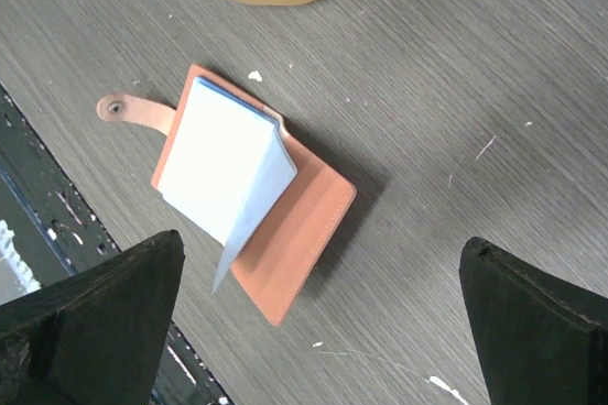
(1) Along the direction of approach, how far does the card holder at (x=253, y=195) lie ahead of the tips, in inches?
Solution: 4.1
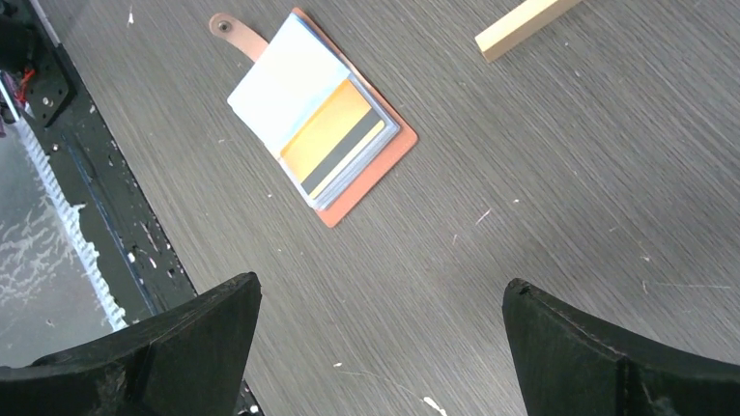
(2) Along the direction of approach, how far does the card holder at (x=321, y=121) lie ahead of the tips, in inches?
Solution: 8.0
